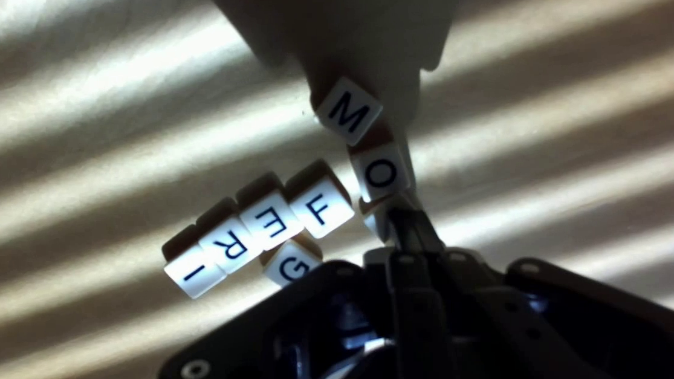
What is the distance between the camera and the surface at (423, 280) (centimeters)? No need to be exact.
12cm
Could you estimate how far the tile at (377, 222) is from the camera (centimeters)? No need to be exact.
17cm
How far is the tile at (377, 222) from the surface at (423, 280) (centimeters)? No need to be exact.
6cm
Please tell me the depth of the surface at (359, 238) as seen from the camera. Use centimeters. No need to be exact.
18cm
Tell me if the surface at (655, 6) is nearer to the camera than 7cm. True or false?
false
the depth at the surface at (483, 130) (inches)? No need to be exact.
6in
